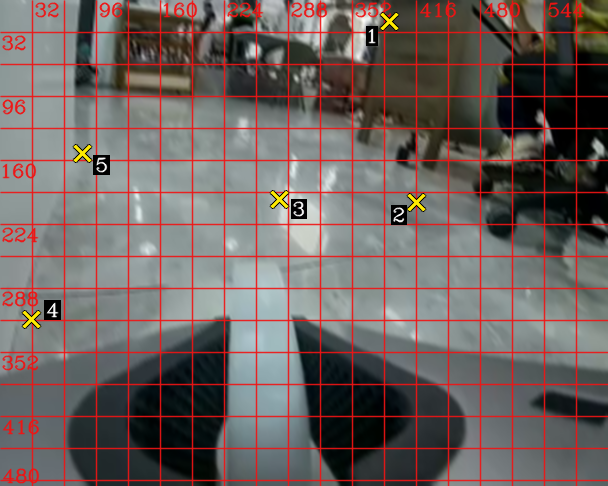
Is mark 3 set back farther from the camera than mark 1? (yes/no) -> No
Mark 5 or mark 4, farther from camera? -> Mark 5
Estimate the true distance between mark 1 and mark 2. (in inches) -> ~40.3 inches
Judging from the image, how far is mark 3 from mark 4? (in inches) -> ~16.3 inches
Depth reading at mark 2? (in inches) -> ~27.1 inches
